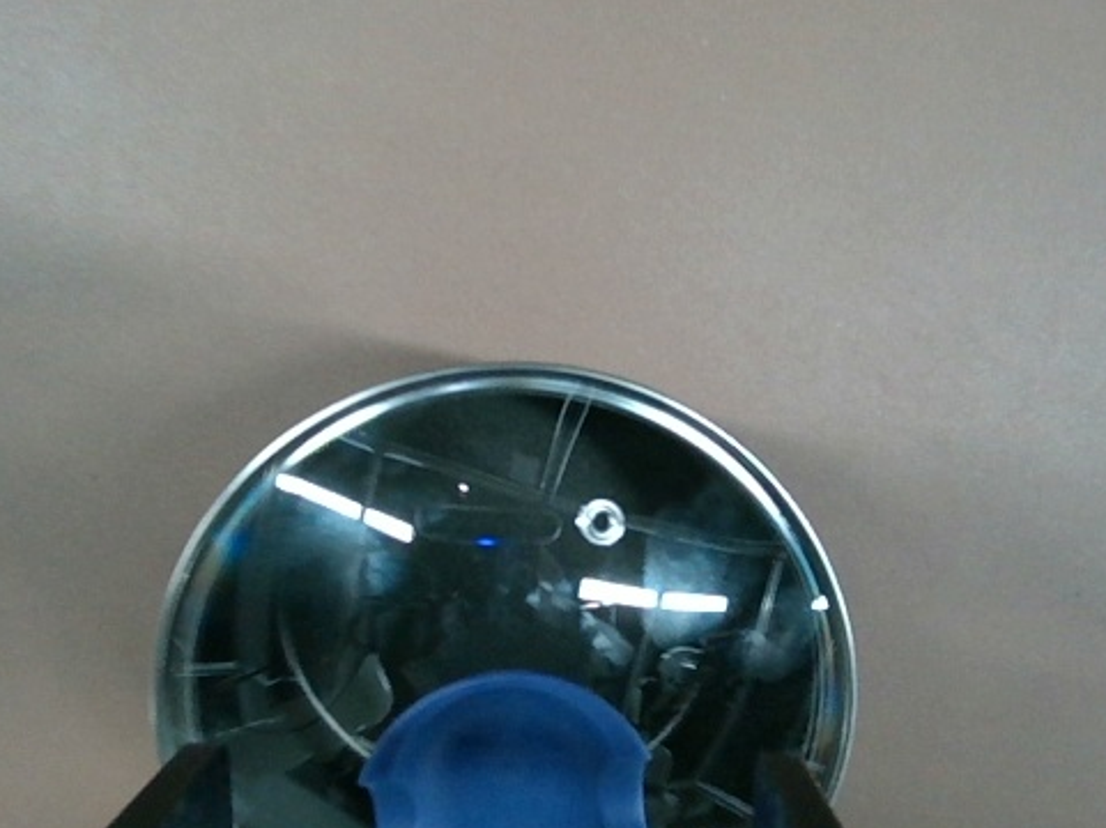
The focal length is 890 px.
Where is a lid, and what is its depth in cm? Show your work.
Location: (458, 525)
Edge pixels: (157, 685), (851, 685)
Size in the image = 851 - 157 = 694 px
Actual size ≈ 16.9 cm
Depth = focal length * actual size / size in the image = 890 * 16.9 / 694 = 21.7 cm
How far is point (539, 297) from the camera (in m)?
0.28
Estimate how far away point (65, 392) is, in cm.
28.3
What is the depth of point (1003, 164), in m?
0.29
